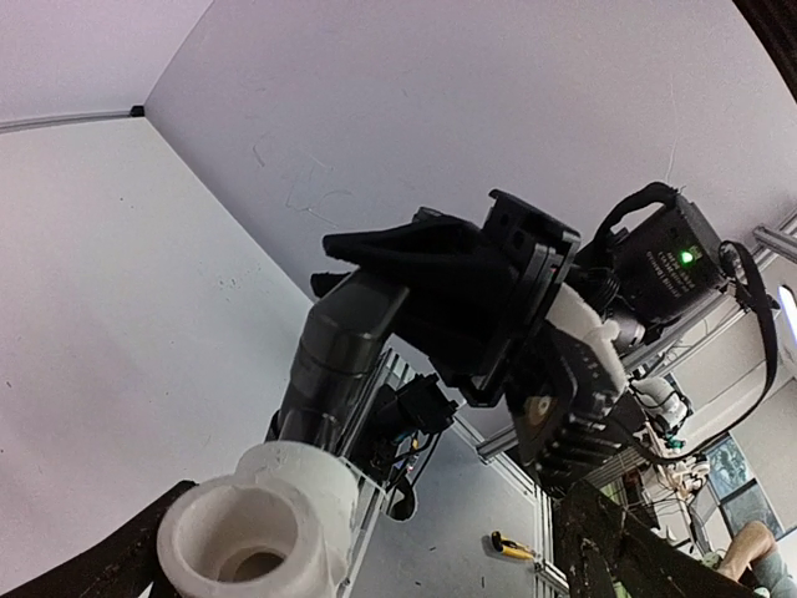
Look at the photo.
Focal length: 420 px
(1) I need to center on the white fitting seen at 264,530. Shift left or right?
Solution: left
